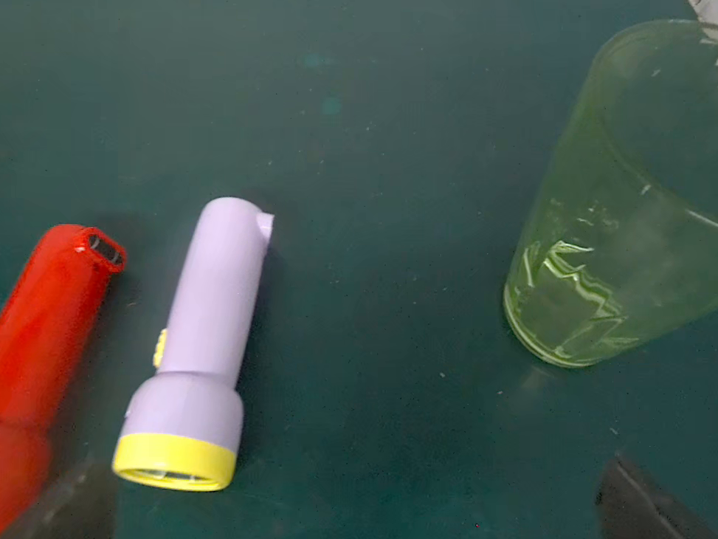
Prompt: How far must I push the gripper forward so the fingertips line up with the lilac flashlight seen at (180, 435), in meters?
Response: roughly 0.070 m

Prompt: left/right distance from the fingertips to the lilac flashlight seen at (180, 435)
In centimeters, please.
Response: 6.5 cm to the left

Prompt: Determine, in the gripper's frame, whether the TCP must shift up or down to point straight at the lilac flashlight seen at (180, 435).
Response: down

